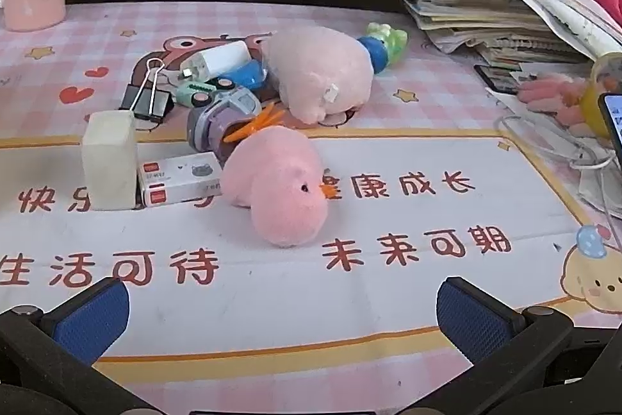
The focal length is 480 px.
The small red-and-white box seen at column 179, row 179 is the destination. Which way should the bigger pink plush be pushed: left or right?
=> Left.
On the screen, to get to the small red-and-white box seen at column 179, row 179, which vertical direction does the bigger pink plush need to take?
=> Down.
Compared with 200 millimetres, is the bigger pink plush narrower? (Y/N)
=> Y.
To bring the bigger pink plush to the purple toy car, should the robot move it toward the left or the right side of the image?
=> Left.
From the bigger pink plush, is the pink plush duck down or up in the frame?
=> Down.
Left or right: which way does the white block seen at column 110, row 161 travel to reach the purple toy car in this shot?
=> Right.
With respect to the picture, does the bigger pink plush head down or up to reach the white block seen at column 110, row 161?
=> Down.
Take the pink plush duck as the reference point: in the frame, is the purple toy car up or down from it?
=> Up.
